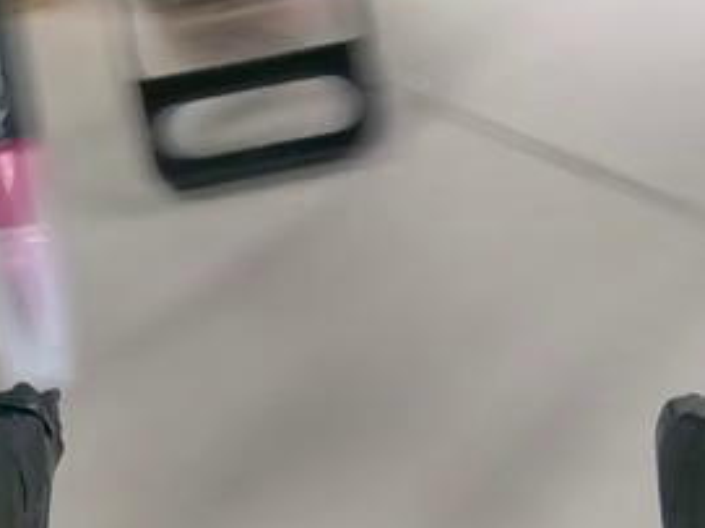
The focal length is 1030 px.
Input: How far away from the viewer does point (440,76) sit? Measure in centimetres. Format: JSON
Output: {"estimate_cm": 37.6}
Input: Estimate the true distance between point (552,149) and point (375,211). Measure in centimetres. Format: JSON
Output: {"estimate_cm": 6.0}
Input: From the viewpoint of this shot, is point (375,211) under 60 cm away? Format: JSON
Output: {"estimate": true}
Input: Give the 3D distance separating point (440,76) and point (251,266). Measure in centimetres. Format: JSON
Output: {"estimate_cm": 11.7}
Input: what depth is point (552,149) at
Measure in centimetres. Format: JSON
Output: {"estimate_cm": 33.2}
